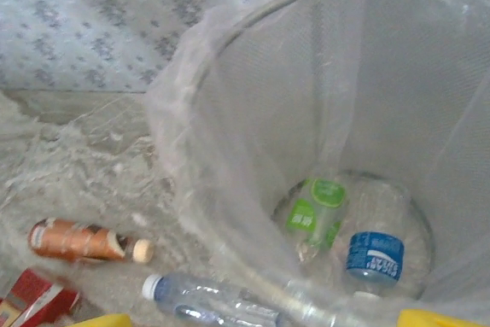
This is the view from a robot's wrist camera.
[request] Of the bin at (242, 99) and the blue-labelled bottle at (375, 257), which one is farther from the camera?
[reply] blue-labelled bottle
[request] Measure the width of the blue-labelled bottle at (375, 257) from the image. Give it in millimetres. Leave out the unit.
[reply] 54
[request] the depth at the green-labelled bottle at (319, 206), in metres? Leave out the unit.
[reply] 0.411
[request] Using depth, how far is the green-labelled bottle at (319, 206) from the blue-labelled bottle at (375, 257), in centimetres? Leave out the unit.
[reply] 8.8
